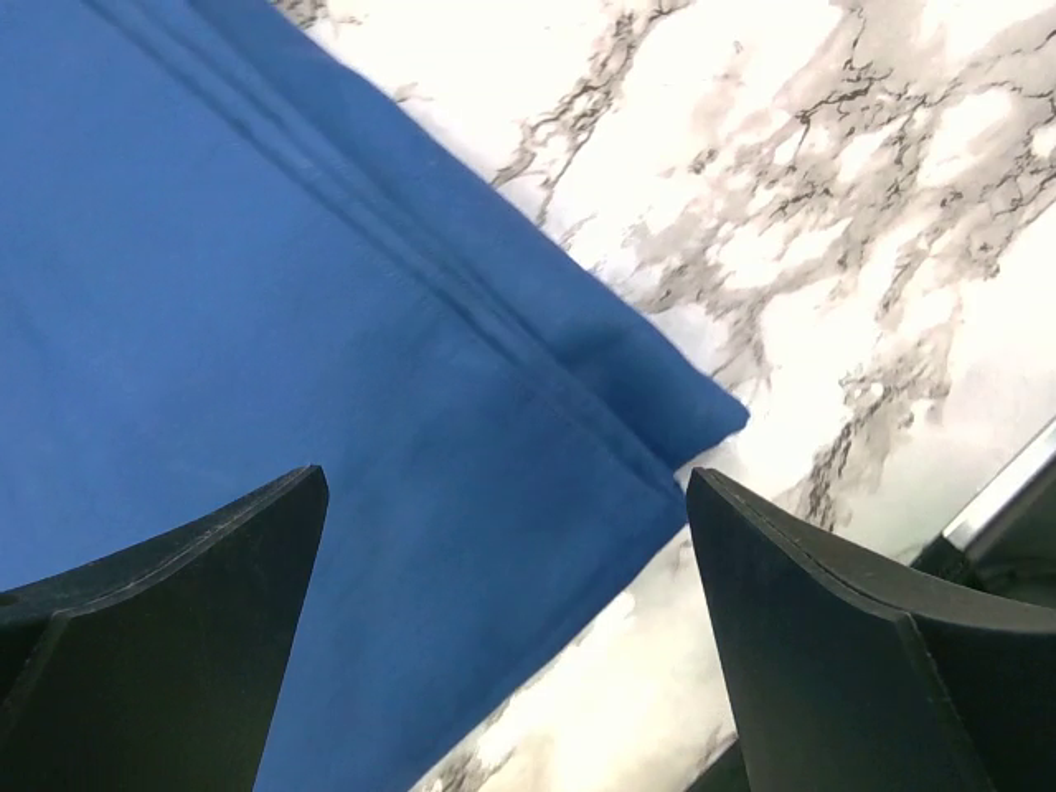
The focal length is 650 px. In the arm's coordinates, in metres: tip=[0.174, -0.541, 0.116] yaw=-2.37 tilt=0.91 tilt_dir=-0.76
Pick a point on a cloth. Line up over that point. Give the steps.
Cloth: at (258, 281)
Where the gripper would land: (518, 473)
Error right in the image ≈ -0.074 m
Error up in the image ≈ 0.056 m
Image right, in the arm's axes = (cos(yaw), sin(yaw)) = (cos(-2.37), sin(-2.37)) = (-0.717, -0.697)
Image up, in the arm's axes = (-sin(yaw), cos(yaw)) = (0.697, -0.717)
Move = error right × image right + error up × image up = -0.074 × (-0.717, -0.697) + 0.056 × (0.697, -0.717) = (0.092, 0.011) m
New position = tip + move = (0.174, -0.541) + (0.092, 0.011) = (0.266, -0.530) m
Length of the move = √(0.092² + 0.011²) = 0.093 m
Lined up before moving (within 0.02 m)? 0.093 ≥ 0.02, so no
